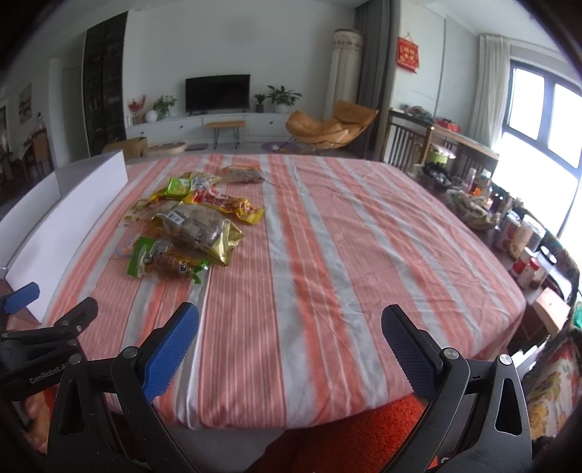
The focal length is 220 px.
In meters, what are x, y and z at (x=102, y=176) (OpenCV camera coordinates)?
(-0.444, -0.153, 0.384)

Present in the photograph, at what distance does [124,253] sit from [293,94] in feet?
9.70

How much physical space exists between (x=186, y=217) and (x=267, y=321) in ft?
0.60

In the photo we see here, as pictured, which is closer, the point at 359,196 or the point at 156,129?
the point at 359,196

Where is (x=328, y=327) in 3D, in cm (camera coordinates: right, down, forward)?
(4.7, 10.1, 24.5)

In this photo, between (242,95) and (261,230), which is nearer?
(261,230)

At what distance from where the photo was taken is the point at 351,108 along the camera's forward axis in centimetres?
205.6

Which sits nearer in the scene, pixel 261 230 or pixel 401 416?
pixel 401 416

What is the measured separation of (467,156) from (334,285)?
3.23 meters

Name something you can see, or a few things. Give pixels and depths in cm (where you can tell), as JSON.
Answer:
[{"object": "long white box", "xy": [66, 215]}, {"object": "green-labelled packet", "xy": [160, 260], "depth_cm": 27.3}, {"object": "orange garment", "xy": [364, 429]}, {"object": "gold-edged bag", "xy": [204, 229], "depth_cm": 29.7}, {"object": "striped tablecloth", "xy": [346, 237], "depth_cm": 38.7}]

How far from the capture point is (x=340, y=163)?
0.72 m

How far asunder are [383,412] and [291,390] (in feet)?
0.32

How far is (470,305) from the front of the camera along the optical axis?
26.6 cm

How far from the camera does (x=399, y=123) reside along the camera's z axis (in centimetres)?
201.8

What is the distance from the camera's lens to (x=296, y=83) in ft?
7.99

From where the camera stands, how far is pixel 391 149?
86.05 inches

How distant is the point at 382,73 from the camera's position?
1.83 m

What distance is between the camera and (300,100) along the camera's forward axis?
2.58m
